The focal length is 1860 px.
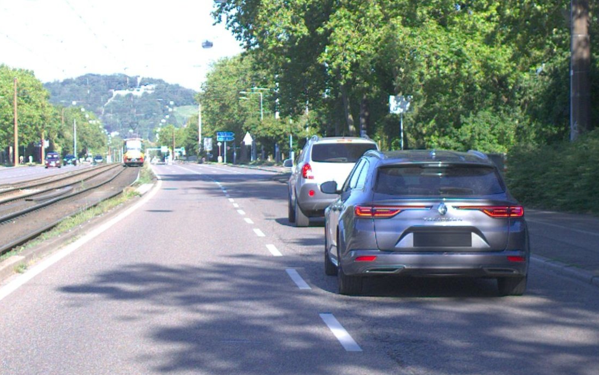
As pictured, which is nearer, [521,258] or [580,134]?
[521,258]

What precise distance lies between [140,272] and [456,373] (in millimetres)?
9851

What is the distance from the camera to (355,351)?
44.6 feet

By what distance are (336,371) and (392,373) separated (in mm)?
379

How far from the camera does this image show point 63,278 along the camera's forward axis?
20731 millimetres

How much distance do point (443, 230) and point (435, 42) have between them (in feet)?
198

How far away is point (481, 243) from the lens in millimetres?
17043

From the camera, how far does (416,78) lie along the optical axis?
7604 cm

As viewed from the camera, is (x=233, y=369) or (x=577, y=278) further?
(x=577, y=278)

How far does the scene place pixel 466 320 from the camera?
1609 cm

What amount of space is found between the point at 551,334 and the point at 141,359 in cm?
368

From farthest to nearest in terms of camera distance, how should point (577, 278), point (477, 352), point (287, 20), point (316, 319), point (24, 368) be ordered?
point (287, 20) → point (577, 278) → point (316, 319) → point (477, 352) → point (24, 368)

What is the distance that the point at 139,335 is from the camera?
14599 millimetres

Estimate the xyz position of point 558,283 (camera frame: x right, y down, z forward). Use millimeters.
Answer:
(2846, 1043, 20574)

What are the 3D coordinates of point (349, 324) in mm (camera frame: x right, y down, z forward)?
(420, 1137, 15537)

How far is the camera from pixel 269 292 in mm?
18984

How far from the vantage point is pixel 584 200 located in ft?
129

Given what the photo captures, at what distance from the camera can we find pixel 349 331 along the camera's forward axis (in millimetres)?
15007

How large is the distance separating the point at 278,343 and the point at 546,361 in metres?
2.10

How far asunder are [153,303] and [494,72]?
199 ft

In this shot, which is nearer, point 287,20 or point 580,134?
point 580,134

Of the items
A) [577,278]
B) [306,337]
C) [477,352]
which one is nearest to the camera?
[477,352]

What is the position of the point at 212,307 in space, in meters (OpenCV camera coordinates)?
(-0.81, 1.10, 17.18)
